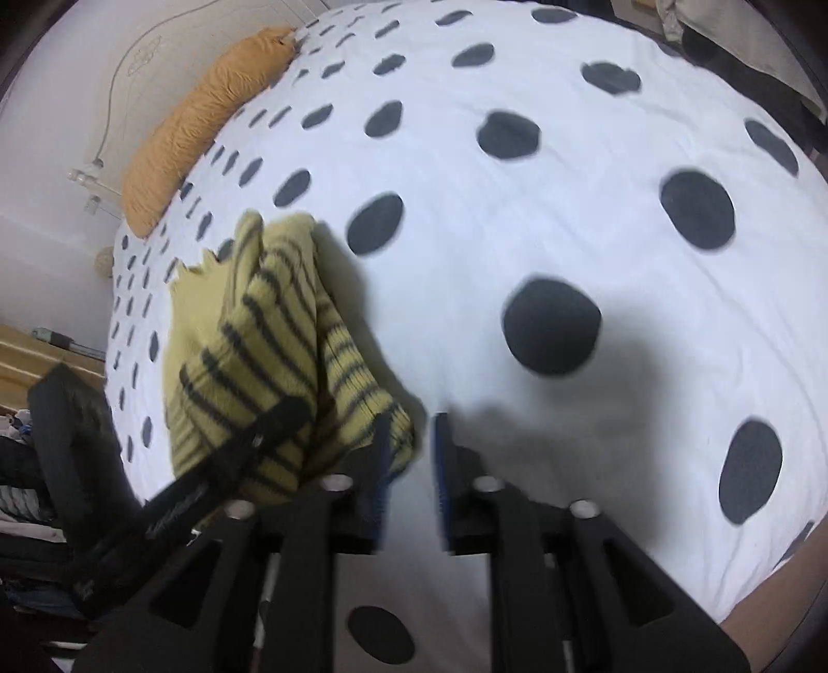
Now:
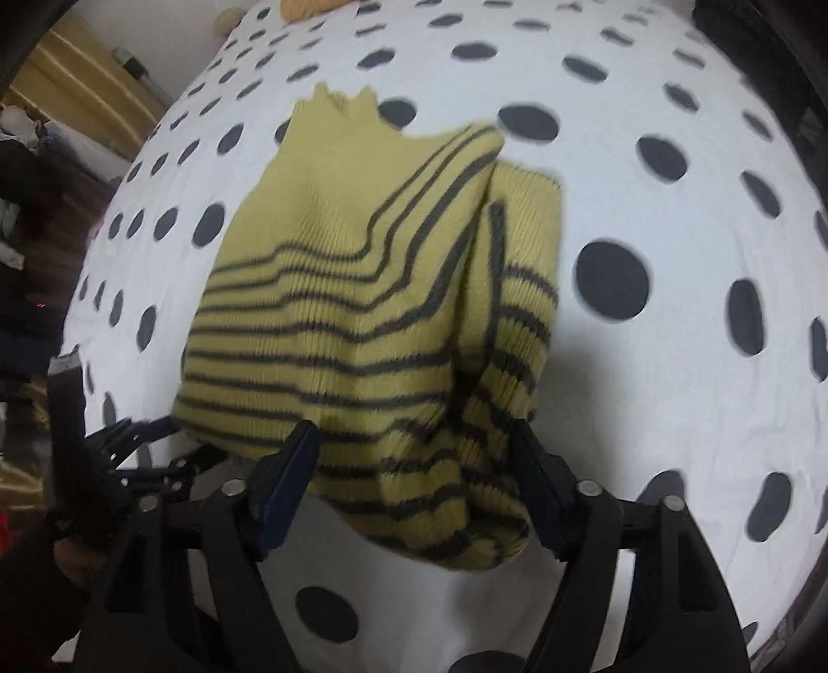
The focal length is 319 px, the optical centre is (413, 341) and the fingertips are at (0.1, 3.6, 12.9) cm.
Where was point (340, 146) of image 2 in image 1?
[199, 296]
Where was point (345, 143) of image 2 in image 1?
[201, 292]
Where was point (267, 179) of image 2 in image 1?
[171, 345]
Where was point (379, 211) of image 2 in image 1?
[220, 317]
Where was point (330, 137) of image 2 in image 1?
[195, 294]
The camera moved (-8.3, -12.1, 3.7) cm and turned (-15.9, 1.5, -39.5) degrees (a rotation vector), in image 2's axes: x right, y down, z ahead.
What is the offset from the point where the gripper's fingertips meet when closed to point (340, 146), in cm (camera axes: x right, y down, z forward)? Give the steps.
In image 1: (199, 296)
Lens distortion: too large to triangulate
Estimated depth: about 23.3 cm
Right of the camera: about -6.2 cm
Down from the camera: about -16.9 cm
Offset = (right, down, depth) - fingertips = (-6.2, -16.9, 23.3) - (0.1, 3.6, 12.9) = (-6.3, -20.5, 10.4) cm
Between the fingers? no
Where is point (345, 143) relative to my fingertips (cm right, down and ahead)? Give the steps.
In image 1: (201, 292)
Lens distortion: too large to triangulate
Estimated depth: about 23.5 cm
Right of the camera: about -5.9 cm
Down from the camera: about -17.3 cm
Offset = (right, down, depth) - fingertips = (-5.9, -17.3, 23.5) - (0.1, 3.6, 12.9) = (-6.0, -20.9, 10.6) cm
Between the fingers? no
